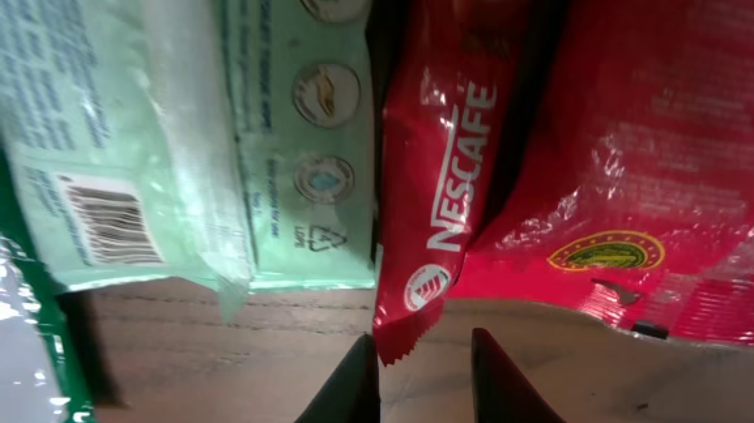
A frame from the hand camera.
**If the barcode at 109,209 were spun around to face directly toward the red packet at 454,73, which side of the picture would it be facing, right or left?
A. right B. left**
A

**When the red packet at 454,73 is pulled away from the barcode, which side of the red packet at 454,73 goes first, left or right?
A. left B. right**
B

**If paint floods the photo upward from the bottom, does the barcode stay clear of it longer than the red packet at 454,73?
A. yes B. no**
B

